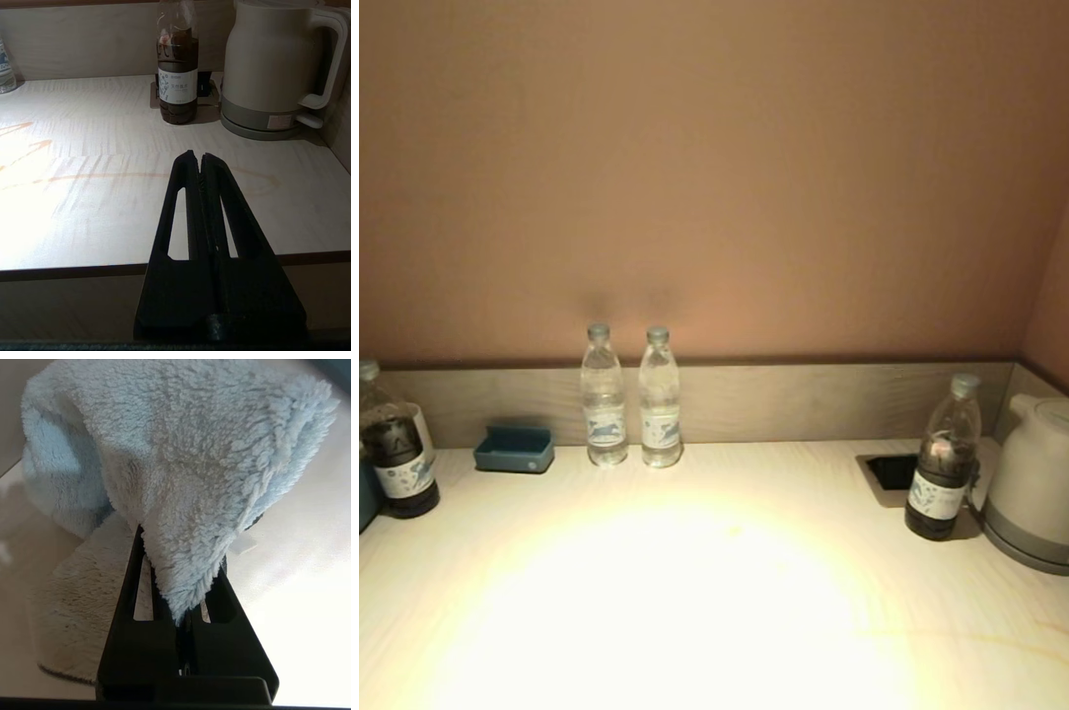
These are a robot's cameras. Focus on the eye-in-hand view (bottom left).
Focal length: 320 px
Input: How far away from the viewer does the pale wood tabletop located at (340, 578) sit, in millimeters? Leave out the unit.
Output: 209
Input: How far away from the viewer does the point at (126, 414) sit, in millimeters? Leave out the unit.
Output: 117
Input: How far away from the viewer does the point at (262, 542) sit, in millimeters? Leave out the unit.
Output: 205
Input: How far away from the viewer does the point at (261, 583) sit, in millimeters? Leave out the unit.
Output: 201
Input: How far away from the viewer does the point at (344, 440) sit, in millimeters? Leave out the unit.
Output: 224
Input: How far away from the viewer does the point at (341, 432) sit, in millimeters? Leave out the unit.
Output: 225
